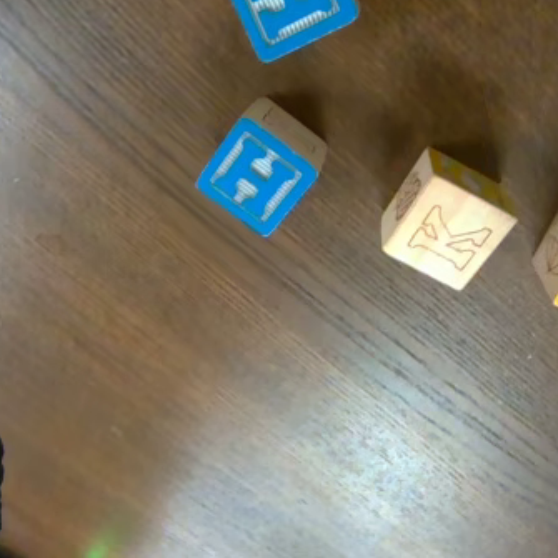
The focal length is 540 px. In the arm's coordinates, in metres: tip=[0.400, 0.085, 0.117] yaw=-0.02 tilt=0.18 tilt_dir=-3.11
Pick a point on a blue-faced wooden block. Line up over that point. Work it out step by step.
Blue-faced wooden block: at (262, 172)
Where the gripper would land: (326, 203)
Offset right in the image ≈ -0.017 m
Offset up in the image ≈ 0.021 m
Image right, in the arm's axes = (cos(yaw), sin(yaw)) = (cos(-0.02), sin(-0.02)) = (1.000, -0.020)
Image up, in the arm's axes = (-sin(yaw), cos(yaw)) = (0.020, 1.000)
Move = offset right × image right + offset up × image up = -0.017 × (1.000, -0.020) + 0.021 × (0.020, 1.000) = (-0.017, 0.021) m
New position = tip + move = (0.400, 0.085) + (-0.017, 0.021) = (0.383, 0.106) m
Length of the move = √((-0.017)² + 0.021²) = 0.027 m
Already lined up (within 0.02 m)? 0.027 ≥ 0.02, so no
